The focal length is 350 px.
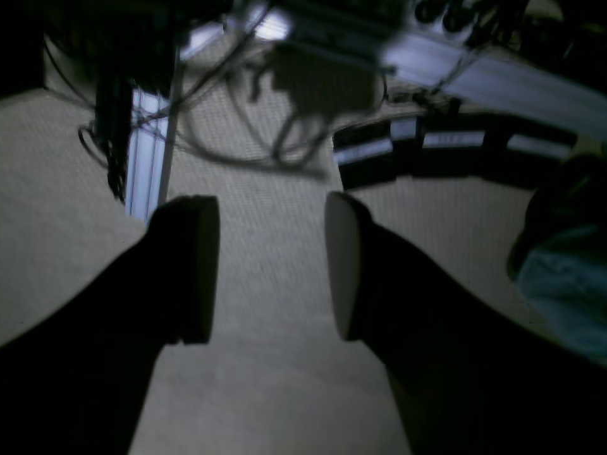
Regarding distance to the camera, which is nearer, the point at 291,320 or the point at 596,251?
the point at 596,251

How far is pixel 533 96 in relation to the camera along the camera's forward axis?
1.533 feet

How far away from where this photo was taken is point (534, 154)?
0.538 metres

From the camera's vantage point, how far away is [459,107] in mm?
525

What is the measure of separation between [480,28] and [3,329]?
1.176 meters

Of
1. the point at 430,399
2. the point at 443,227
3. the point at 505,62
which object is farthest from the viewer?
the point at 443,227

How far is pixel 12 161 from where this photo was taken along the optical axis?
60.1 centimetres

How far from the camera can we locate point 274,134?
1.880 ft

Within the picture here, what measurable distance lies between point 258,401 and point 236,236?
52.2 centimetres

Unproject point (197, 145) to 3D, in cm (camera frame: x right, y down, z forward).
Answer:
(-18.0, -14.0, 57.3)

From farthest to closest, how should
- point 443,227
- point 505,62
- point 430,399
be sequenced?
point 443,227 → point 505,62 → point 430,399

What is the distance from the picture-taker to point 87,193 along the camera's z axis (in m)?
0.634

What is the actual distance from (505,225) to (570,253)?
4.35 inches

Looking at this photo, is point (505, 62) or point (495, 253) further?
point (495, 253)

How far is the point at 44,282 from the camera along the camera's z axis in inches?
29.18

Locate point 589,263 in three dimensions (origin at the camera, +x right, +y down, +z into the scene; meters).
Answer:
(0.402, 0.051, 0.531)

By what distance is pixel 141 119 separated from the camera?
51.4 cm

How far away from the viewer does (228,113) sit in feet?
1.807

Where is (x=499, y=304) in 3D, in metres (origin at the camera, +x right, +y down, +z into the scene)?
(0.398, 0.159, 0.755)

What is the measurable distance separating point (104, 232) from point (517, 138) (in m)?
0.740

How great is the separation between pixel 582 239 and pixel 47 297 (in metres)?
1.056

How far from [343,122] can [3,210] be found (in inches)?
27.51

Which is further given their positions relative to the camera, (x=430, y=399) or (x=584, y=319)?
(x=584, y=319)
